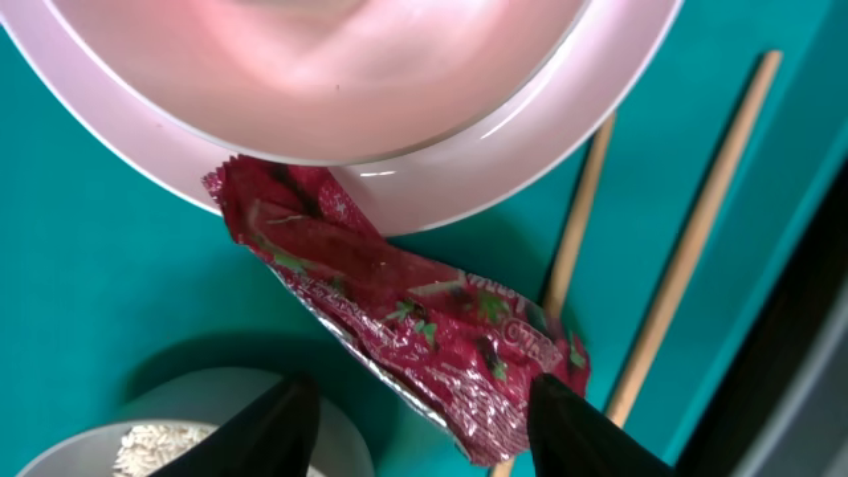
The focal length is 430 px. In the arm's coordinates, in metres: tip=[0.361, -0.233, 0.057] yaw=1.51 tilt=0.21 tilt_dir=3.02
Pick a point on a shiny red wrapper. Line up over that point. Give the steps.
Shiny red wrapper: pixel (398, 298)
Where the gripper would land: (420, 345)
Offset right in the image ≈ -0.006 m
Offset up in the image ≈ 0.015 m
Image right, in the arm's axes = (cos(yaw), sin(yaw)) = (cos(1.51), sin(1.51)) = (0.061, 0.998)
Image up, in the arm's axes = (-sin(yaw), cos(yaw)) = (-0.998, 0.061)
Move = offset right · image right + offset up · image up = -0.006 · (0.061, 0.998) + 0.015 · (-0.998, 0.061) = (-0.015, -0.005) m
Target = tip + move = (0.361, -0.233) + (-0.015, -0.005) = (0.346, -0.238) m
Length of the move = √((-0.015)² + (-0.005)²) = 0.016 m
Lined up before moving (within 0.02 m)? 0.016 < 0.02, so yes
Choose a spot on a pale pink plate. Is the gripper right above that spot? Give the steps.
Pale pink plate: pixel (358, 92)
Where the gripper would land: (420, 345)
Offset right in the image ≈ -0.019 m
Offset up in the image ≈ 0.068 m
Image right, in the arm's axes = (cos(yaw), sin(yaw)) = (cos(1.51), sin(1.51)) = (0.061, 0.998)
Image up, in the arm's axes = (-sin(yaw), cos(yaw)) = (-0.998, 0.061)
Move = offset right · image right + offset up · image up = -0.019 · (0.061, 0.998) + 0.068 · (-0.998, 0.061) = (-0.069, -0.015) m
Target = tip + move = (0.361, -0.233) + (-0.069, -0.015) = (0.292, -0.248) m
Length of the move = √((-0.069)² + (-0.015)²) = 0.071 m
Lined up (within 0.02 m)? 0.071 ≥ 0.02, so no
